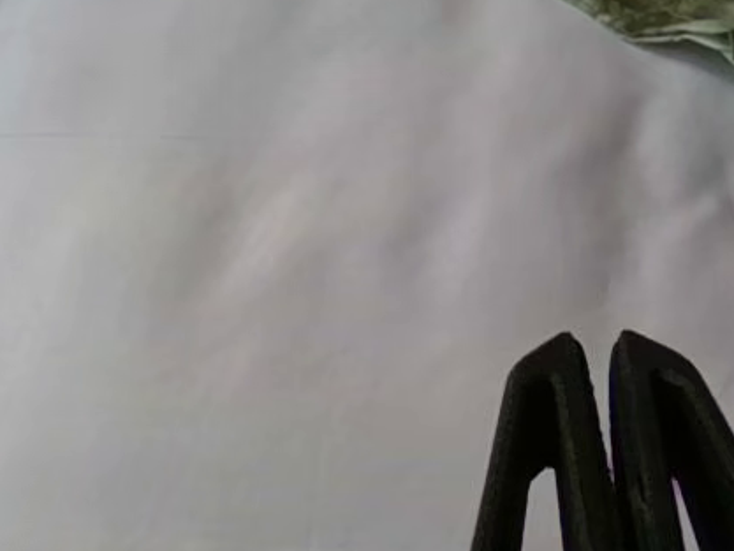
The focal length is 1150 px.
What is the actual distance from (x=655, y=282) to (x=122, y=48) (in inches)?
8.70

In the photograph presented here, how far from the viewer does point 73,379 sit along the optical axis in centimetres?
36.2

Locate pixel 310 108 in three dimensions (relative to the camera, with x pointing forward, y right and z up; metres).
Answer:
(0.421, -0.020, 0.058)

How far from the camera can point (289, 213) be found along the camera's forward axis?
39.3cm

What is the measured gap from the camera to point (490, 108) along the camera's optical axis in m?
0.41

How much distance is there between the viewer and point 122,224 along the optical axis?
15.66 inches

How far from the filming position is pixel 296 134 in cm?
41.4

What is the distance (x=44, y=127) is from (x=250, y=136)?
0.247 ft

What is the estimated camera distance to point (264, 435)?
1.121 feet

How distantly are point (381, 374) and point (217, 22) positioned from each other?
0.570 feet

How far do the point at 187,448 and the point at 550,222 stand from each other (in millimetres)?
137

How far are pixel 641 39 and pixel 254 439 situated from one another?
0.675ft

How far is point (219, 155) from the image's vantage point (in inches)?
16.21

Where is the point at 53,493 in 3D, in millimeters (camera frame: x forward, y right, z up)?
(339, -92, -65)

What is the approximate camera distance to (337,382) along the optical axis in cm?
35.0

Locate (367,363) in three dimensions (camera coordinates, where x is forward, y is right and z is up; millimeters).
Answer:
(353, 0, -28)

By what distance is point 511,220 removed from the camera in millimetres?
379

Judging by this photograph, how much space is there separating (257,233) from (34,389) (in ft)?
0.28
